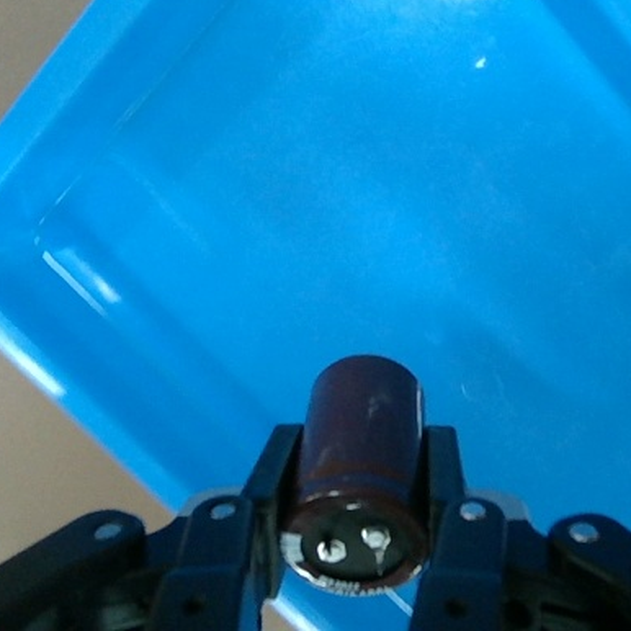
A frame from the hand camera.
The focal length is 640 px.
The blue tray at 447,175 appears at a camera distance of 22.9 centimetres.
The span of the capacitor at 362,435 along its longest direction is 5.0 centimetres.
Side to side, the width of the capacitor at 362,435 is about 2.6 centimetres.
